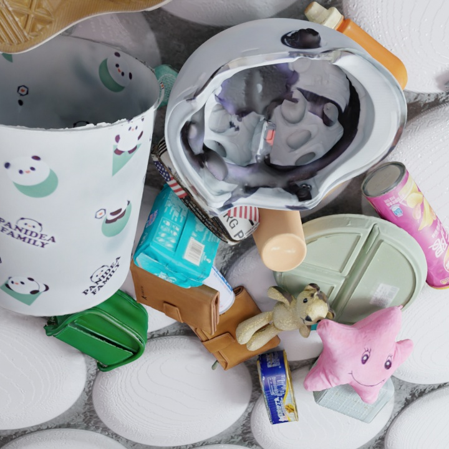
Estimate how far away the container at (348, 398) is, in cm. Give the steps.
Edge pixels: (314, 401), (393, 392)
Physical size ≈ 13.6 cm
Apparent size = sqrt((393 - 314)^2 + (401 - 392)^2) = 80 px
Focal length ≈ 570 px
Distance from the camera = focal length * physical size / apparent size = 570 * 13.6 / 80 = 96.9 cm
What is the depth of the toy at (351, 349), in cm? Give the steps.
Edge pixels: (305, 388), (400, 308)
Physical size ≈ 18.8 cm
Apparent size = sqrt((400 - 305)^2 + (388 - 308)^2) = 124 px
Distance from the camera = focal length * physical size / apparent size = 570 * 18.8 / 124 = 86.4 cm
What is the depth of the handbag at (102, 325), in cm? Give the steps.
Edge pixels: (47, 335), (135, 300)
Physical size ≈ 14.1 cm
Apparent size = sqrt((135 - 47)^2 + (335 - 300)^2) = 95 px
Distance from the camera = focal length * physical size / apparent size = 570 * 14.1 / 95 = 84.6 cm
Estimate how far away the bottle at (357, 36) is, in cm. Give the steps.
Edge pixels: (308, 4), (407, 77)
Physical size ≈ 14.7 cm
Apparent size = sqrt((407 - 308)^2 + (77 - 4)^2) = 123 px
Distance from the camera = focal length * physical size / apparent size = 570 * 14.7 / 123 = 68.1 cm
